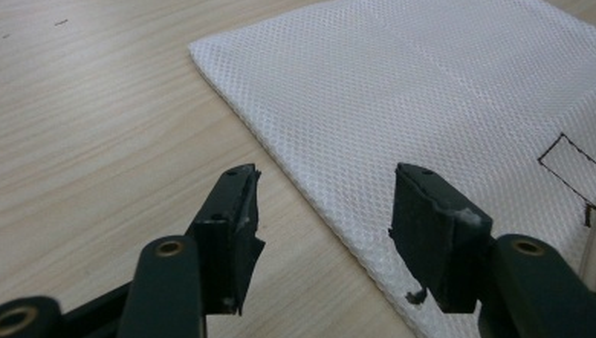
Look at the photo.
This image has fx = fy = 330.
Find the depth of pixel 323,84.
0.212 m
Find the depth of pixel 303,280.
0.142 m
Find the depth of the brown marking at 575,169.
0.193 m
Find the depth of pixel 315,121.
0.193 m
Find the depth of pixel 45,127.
0.175 m
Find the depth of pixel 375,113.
0.201 m
